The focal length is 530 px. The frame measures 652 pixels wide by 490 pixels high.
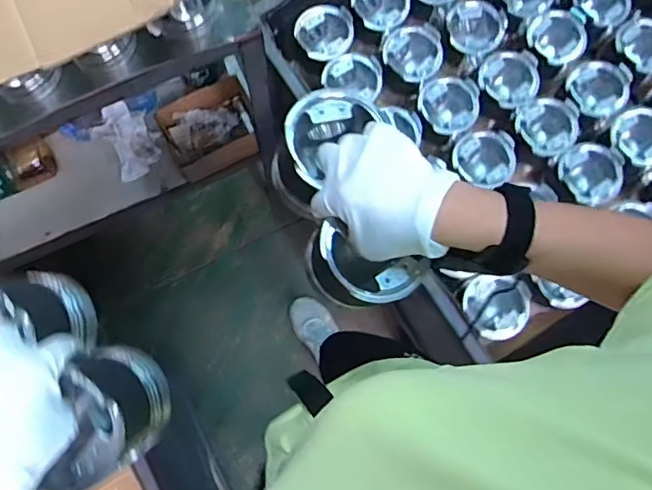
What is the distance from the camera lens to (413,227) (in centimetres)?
41.1

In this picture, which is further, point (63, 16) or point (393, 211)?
point (63, 16)

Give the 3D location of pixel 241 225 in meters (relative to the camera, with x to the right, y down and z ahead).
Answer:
(-0.236, -0.055, 1.453)

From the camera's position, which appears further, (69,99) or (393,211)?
(69,99)

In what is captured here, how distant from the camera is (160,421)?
45.5 cm

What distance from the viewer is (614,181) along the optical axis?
0.863 meters

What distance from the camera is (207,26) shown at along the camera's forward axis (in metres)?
0.730

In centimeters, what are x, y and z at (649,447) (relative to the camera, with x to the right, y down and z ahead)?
(12.8, 8.0, 21.7)

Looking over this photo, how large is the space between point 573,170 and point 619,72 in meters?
0.176

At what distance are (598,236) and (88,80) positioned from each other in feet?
2.167

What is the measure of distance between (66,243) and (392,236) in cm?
92.7

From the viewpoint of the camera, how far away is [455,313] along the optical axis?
2.584 feet

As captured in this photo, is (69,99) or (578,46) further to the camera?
(578,46)

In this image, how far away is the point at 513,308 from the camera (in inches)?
32.50

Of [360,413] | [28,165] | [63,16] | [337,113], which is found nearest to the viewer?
[360,413]

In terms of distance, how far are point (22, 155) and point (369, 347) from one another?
0.789m

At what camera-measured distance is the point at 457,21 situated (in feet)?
2.995

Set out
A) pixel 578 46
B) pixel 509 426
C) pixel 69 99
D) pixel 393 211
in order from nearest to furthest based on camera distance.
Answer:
pixel 509 426
pixel 393 211
pixel 69 99
pixel 578 46

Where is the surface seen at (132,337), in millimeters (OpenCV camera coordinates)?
(-529, 252, 1405)

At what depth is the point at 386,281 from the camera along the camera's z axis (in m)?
0.462

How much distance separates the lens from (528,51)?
89.1cm

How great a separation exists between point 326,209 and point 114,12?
37.9 centimetres

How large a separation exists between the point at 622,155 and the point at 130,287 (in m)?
1.176
